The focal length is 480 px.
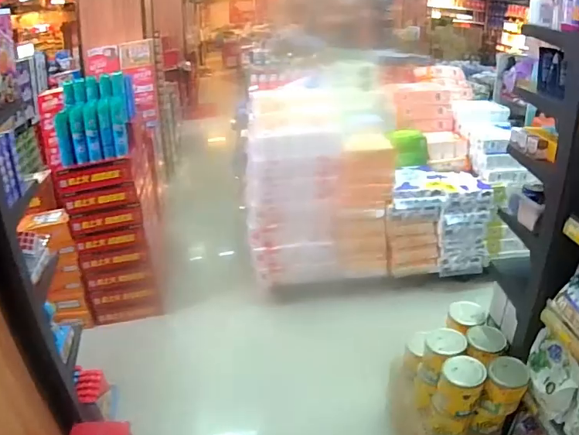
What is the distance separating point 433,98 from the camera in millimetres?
2779

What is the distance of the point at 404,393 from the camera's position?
1601 mm

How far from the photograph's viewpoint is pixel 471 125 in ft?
8.849

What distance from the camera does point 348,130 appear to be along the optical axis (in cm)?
252.1

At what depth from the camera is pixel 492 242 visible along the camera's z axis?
8.722ft

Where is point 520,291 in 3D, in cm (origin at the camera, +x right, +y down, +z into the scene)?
(73.2, 22.2, 136.7)

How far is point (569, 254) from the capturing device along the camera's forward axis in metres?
1.201

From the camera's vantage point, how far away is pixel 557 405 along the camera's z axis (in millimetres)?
1201

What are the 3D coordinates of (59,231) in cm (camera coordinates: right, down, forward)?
(-125.5, 3.2, 237.2)

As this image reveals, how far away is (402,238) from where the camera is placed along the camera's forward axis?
2586 mm

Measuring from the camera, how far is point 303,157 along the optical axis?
2.407m

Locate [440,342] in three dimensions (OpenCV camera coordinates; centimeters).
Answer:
(50.3, 41.2, 149.5)
